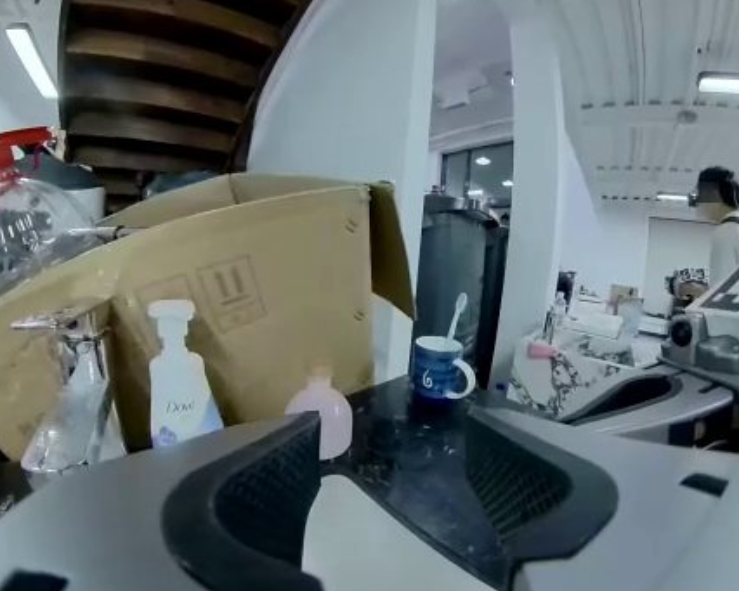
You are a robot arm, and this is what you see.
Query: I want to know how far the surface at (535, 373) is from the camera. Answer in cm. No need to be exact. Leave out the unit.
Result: 84
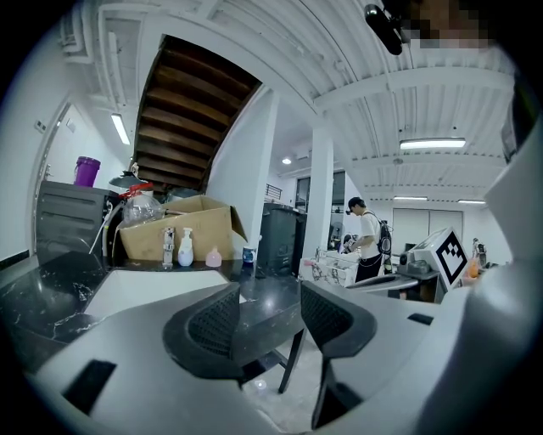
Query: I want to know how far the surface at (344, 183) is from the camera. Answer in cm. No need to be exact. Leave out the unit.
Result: 494
